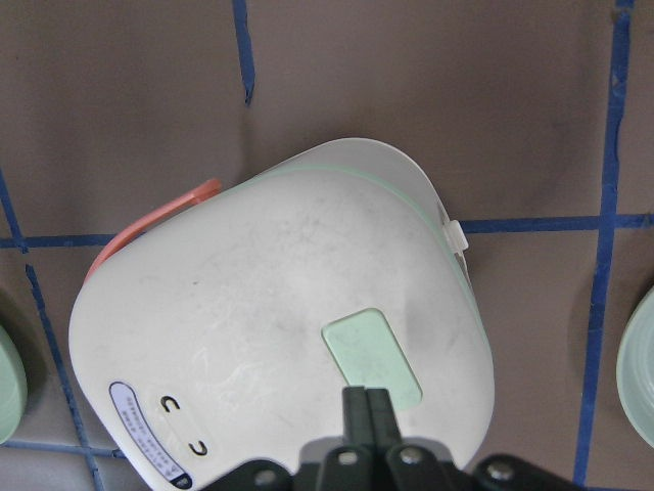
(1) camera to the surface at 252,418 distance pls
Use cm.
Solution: around 20.2 centimetres
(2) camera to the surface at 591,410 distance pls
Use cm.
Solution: around 37.5 centimetres
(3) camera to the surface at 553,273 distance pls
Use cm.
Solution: around 34.5 centimetres
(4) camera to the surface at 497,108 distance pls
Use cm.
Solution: around 31.5 centimetres
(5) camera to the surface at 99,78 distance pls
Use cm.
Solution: around 36.1 centimetres
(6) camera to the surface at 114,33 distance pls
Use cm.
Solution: around 34.8 centimetres
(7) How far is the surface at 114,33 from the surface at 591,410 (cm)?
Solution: around 46.8 centimetres
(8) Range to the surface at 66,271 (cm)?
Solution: around 42.9 centimetres
